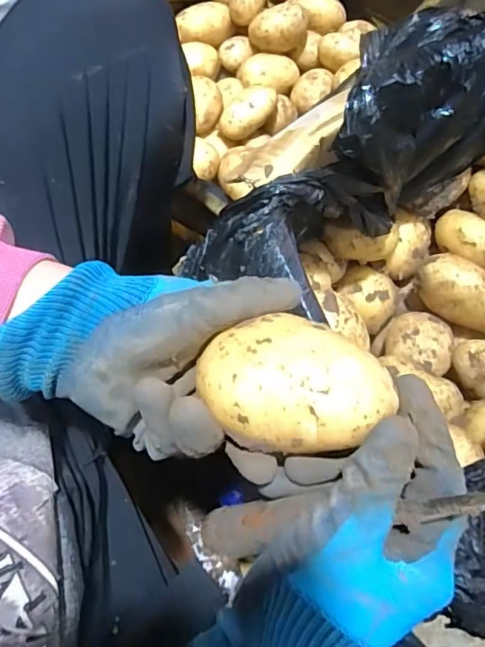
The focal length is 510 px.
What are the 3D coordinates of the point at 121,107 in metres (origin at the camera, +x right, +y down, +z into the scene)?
(-0.089, -0.163, 0.358)

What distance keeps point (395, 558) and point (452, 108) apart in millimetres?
394

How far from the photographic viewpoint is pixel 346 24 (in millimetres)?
797

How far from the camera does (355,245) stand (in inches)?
22.22

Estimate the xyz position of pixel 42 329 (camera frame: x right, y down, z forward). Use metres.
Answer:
(-0.097, 0.000, 0.253)

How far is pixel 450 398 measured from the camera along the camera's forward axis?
1.680 ft

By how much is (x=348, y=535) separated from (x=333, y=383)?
0.06m

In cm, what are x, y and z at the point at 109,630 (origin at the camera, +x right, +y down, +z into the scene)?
(-7.6, 17.3, 32.6)

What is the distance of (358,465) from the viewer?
0.789 ft

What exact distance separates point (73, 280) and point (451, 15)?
48.9 cm

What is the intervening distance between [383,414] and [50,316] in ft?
0.55

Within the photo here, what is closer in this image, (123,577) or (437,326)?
(123,577)

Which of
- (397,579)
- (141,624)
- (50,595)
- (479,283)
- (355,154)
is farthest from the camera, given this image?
(479,283)

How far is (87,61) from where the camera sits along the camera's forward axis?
0.34 m

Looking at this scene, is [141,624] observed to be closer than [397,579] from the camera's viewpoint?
No

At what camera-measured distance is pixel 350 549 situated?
0.23 metres

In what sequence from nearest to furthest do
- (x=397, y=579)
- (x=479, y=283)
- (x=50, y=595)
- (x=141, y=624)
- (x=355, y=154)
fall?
(x=397, y=579) → (x=50, y=595) → (x=141, y=624) → (x=355, y=154) → (x=479, y=283)

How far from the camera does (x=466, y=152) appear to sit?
519 millimetres

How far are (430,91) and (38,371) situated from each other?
1.310ft

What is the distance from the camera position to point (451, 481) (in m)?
0.25

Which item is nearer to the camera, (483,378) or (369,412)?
(369,412)

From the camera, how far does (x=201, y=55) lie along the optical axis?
2.607 ft
